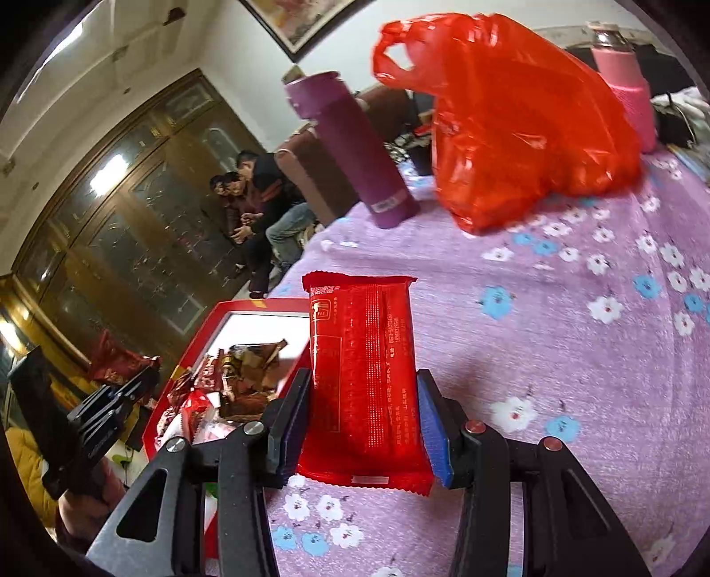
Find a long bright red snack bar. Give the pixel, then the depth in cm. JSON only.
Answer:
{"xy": [364, 373], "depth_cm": 11.5}

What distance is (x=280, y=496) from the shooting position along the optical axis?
0.16m

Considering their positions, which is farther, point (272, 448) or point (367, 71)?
point (367, 71)

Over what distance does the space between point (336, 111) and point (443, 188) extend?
14.5cm

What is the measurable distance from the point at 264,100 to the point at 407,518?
3267 mm

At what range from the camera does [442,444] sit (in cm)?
7.4

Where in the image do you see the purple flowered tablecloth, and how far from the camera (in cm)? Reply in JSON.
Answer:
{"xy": [577, 355], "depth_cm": 12.8}

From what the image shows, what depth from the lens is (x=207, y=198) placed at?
2.56m

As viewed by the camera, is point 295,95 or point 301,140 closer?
point 295,95

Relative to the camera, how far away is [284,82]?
1847mm

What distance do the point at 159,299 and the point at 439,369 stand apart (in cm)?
319.6

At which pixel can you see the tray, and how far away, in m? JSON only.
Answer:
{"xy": [222, 311], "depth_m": 0.400}

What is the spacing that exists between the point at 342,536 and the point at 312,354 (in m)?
0.12

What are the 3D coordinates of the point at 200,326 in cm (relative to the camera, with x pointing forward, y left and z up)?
(276.2, 186.3, -24.5)

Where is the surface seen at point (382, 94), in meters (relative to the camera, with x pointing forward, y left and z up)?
(1.304, -0.127, 1.288)

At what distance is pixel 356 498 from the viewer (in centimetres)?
14.3

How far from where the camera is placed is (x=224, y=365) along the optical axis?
0.22 metres

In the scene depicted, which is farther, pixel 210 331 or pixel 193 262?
pixel 193 262

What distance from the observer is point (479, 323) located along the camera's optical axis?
0.19 metres

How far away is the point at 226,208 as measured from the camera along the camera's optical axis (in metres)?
2.41
